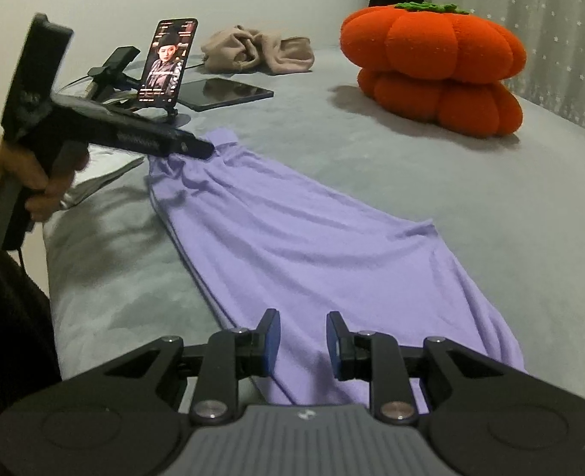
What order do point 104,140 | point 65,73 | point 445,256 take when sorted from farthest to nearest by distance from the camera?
point 65,73
point 445,256
point 104,140

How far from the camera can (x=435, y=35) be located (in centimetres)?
39.4

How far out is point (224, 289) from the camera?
210 millimetres

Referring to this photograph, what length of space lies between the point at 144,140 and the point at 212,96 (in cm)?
42.6

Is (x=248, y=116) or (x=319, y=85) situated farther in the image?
(x=319, y=85)

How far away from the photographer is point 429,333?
0.185m

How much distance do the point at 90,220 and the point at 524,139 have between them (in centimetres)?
79.3

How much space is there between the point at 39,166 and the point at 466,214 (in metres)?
0.391

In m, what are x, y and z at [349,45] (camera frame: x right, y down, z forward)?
(0.099, -0.349, 0.498)

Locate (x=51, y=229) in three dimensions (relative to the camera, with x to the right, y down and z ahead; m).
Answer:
(-0.254, -0.010, 0.266)

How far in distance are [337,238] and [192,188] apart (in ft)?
0.495

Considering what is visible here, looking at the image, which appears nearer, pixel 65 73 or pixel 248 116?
pixel 248 116

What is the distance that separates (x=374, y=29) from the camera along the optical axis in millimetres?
449

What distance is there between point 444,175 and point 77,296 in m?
0.413

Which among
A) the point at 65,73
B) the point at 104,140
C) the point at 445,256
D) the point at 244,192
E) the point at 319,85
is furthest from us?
the point at 65,73

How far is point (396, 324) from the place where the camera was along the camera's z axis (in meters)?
0.192

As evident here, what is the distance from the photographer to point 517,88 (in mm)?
1660

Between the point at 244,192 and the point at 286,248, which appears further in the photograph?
the point at 244,192

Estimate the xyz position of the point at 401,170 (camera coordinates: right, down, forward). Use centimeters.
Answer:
(13.2, -8.3, 36.7)

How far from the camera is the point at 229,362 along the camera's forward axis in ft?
0.256

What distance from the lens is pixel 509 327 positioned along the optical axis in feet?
0.619

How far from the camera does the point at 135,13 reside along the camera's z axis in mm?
1170

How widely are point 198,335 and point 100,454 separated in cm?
15.6
